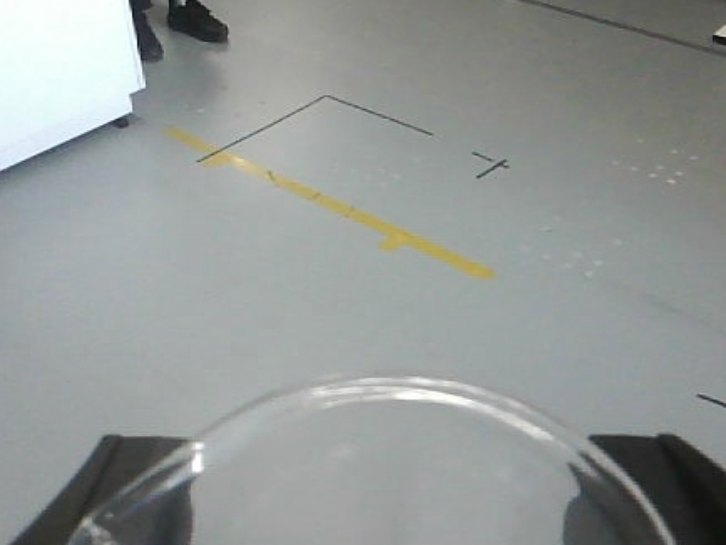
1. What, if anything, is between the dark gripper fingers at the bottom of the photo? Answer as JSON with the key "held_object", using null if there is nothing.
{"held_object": "clear, transparent object with a rounded rim"}
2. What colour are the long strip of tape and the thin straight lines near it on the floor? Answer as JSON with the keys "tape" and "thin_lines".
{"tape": "yellow", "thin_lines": "black"}
3. I need the actual distance from pixel (x=606, y=387) to the white cabinet at (x=7, y=17), not the on-screen one. A rough figure will do. Tell me briefly.
I'd say 1.6 meters.
4. Check whether the distance from the camera to the white cabinet at (x=7, y=17) is below 0.8 meters.
No.
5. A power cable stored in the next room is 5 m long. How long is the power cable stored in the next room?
The power cable in the next room is 5 m long.
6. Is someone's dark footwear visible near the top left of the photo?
Yes, at the top left.
